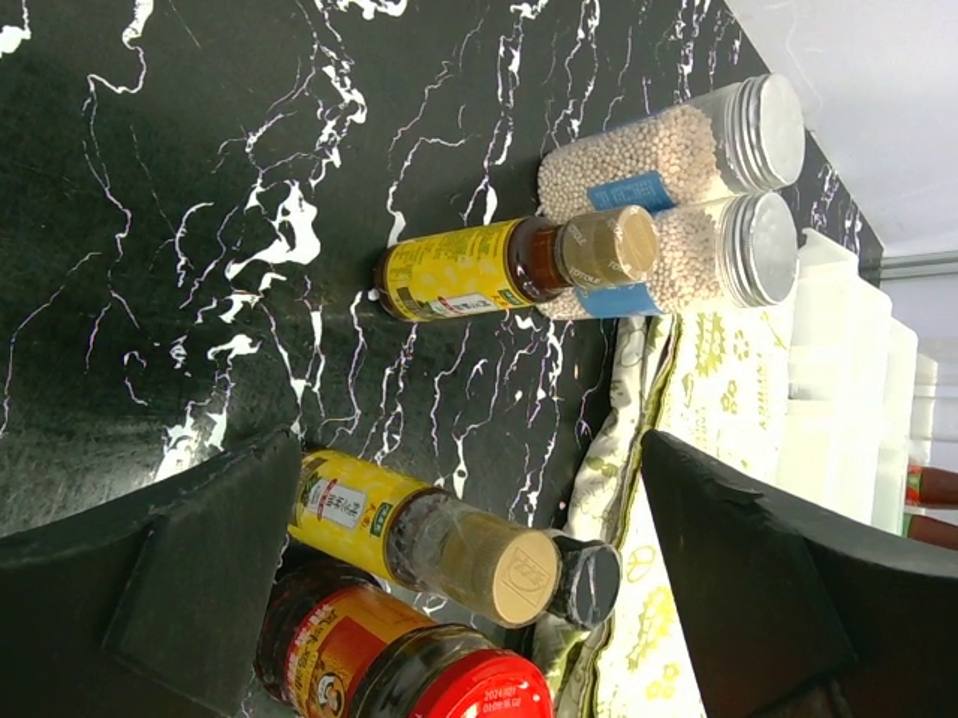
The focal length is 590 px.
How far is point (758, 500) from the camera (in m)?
0.10
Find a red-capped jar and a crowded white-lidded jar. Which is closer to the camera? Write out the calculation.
Red-capped jar: pixel (345, 651), depth: about 21.7 cm
Crowded white-lidded jar: pixel (734, 141), depth: about 29.1 cm
Compare the depths: 21.7 < 29.1
Closer: red-capped jar
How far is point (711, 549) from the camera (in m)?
0.11
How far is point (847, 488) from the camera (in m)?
0.59
